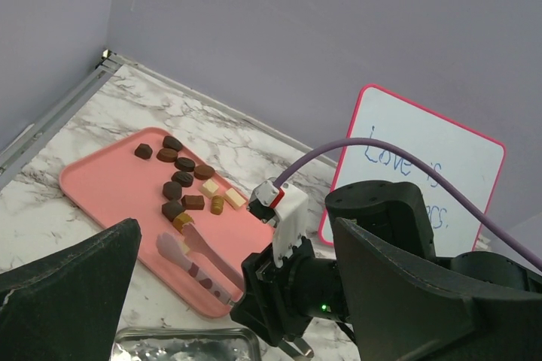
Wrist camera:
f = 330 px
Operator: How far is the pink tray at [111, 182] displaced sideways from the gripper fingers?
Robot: For the pink tray at [111, 182]: 201 millimetres left.
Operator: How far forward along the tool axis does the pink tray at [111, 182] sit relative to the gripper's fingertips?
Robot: Around 236 millimetres forward.
